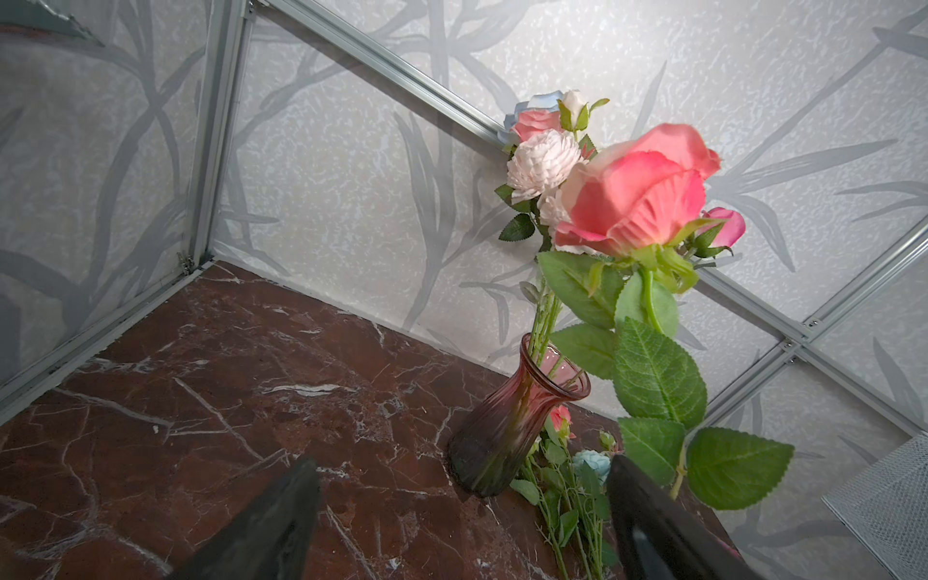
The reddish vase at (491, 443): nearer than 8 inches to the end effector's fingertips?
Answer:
Nope
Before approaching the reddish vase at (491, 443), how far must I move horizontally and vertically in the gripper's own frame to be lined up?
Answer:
Right: 1.7 inches, down: 11.0 inches
